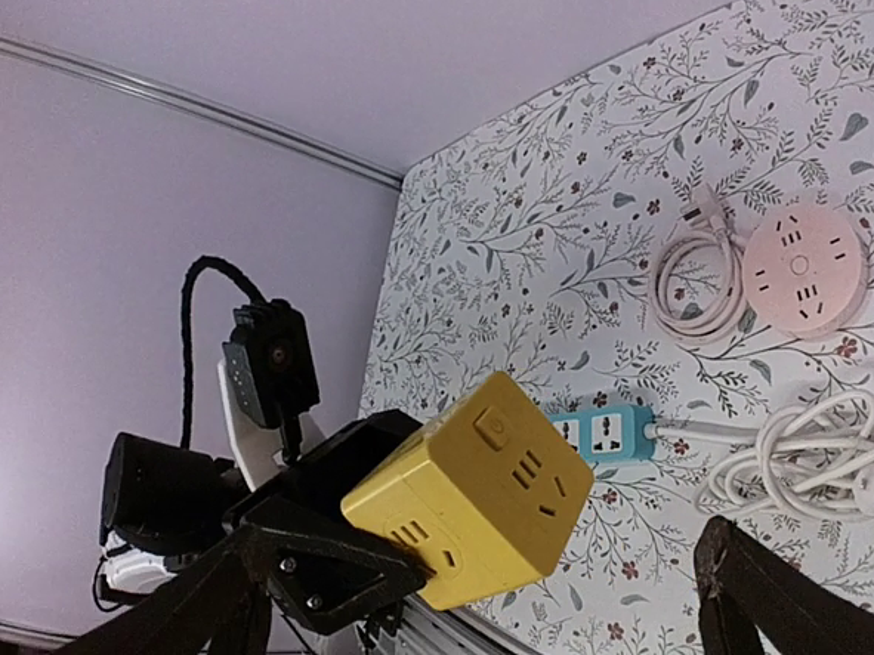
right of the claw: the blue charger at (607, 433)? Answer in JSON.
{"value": true}

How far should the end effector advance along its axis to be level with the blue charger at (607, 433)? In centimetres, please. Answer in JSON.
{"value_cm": 27.5}

